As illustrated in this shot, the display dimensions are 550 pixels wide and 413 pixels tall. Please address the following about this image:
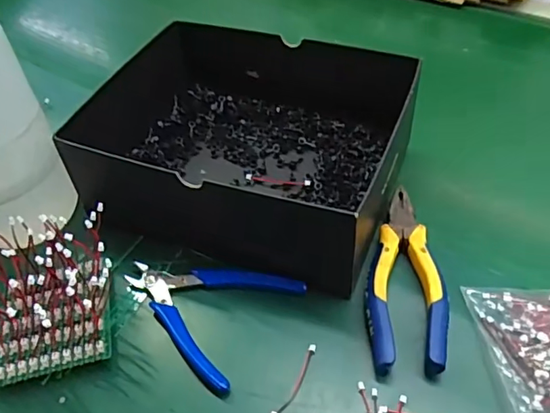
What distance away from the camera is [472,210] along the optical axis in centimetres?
96.8

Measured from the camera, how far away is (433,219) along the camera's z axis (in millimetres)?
1012

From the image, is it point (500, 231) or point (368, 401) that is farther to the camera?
point (500, 231)

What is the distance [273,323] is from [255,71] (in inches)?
9.99

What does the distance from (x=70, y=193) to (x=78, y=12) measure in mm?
442

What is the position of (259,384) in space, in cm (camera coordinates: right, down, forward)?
(-1.0, 11.7, 35.2)

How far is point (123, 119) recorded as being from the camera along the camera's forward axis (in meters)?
0.478

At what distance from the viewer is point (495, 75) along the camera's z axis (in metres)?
0.890

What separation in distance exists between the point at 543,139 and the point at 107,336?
777mm

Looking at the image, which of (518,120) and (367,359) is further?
(518,120)

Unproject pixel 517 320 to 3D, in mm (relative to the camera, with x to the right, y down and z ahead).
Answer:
(164, 77, 362)

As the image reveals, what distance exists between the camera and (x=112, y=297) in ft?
1.374

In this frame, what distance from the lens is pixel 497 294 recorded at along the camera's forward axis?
37.7 cm

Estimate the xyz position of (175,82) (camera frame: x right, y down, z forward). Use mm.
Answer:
(-100, -124, 539)

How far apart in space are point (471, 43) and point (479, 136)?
0.163m

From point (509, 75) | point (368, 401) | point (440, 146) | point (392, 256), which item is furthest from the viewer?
point (440, 146)

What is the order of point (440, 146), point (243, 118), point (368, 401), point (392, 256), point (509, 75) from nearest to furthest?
point (368, 401) → point (392, 256) → point (243, 118) → point (509, 75) → point (440, 146)

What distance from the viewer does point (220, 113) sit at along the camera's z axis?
53.1cm

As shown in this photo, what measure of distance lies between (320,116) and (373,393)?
0.265m

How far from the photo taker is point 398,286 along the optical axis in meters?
0.398

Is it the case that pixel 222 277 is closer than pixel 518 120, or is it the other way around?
pixel 222 277

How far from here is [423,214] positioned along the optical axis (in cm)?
101.7

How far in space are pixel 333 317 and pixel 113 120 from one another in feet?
0.827
